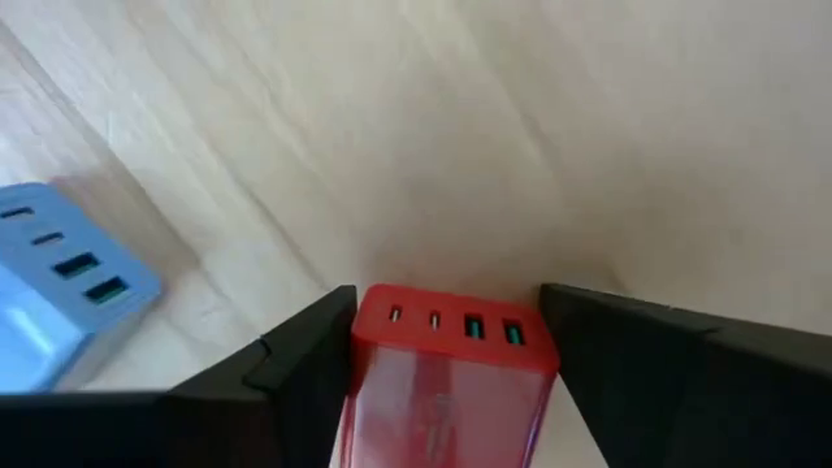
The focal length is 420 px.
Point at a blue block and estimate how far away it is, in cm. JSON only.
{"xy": [79, 290], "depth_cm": 10.2}
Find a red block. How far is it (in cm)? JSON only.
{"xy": [458, 362], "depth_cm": 8.4}
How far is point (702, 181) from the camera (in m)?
0.095
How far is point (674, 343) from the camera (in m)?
0.062
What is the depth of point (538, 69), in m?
0.092
